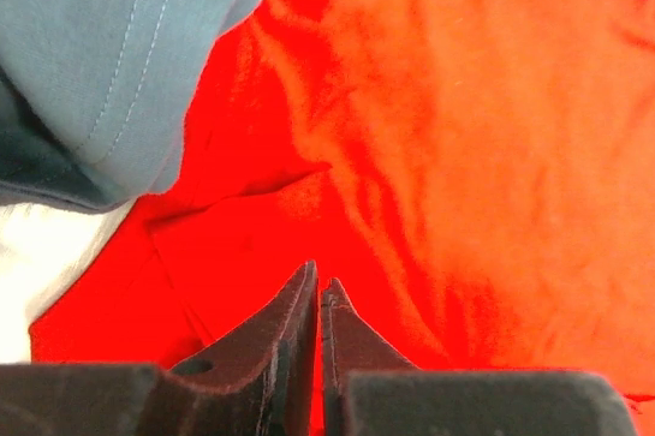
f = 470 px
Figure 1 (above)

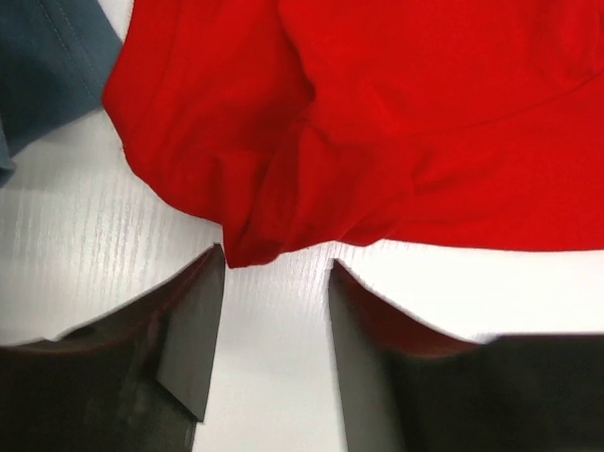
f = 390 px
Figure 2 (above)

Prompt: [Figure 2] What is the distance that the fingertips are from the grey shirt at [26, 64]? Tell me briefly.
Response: 13.2 cm from the fingertips.

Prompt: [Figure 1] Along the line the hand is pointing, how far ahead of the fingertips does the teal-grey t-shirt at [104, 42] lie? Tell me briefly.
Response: About 0.9 cm.

